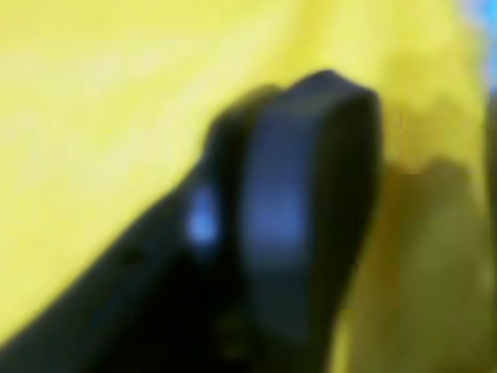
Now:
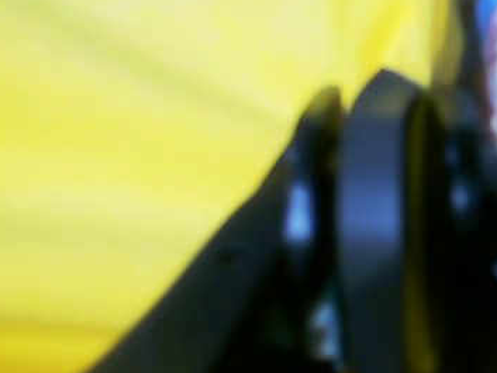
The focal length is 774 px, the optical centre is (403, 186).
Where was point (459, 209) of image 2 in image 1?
on the gripper
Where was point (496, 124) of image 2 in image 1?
out of view
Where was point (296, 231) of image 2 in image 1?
on the gripper
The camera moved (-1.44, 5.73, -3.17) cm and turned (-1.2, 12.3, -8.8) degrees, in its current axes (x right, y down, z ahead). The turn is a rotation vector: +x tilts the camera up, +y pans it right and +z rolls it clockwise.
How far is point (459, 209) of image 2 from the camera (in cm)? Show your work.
Same point in image 1: it moves with the camera, so can't triangulate
Estimated depth ≈ 9.5 cm
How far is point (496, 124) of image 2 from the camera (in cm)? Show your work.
Same point in image 1: out of view, so can't triangulate
Estimated depth ≈ 16.0 cm
